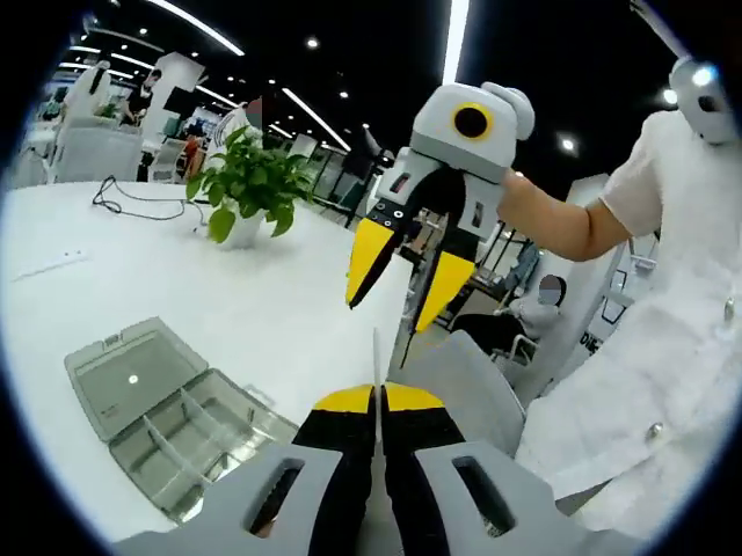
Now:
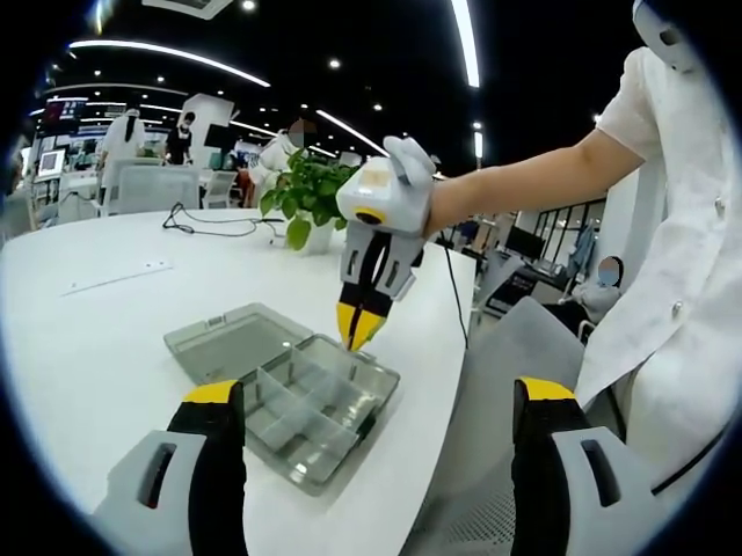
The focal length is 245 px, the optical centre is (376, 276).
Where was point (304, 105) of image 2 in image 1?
[271, 81]
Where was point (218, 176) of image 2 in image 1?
[169, 144]
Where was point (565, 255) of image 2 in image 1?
[506, 267]
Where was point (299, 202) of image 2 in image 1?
[227, 189]
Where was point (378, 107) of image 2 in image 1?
[344, 94]
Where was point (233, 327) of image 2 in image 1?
[131, 346]
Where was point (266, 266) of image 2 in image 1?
[181, 262]
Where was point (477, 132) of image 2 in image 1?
hidden
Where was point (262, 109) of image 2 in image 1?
[230, 78]
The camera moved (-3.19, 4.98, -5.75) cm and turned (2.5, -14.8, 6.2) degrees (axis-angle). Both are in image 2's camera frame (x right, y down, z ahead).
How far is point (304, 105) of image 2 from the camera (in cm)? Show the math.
Same point in image 1: (271, 81)
Lens distortion: too large to triangulate
Estimated depth ≈ 413.0 cm
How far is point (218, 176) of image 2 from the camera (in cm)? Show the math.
Same point in image 1: (169, 144)
Lens distortion: too large to triangulate
Estimated depth ≈ 222.5 cm
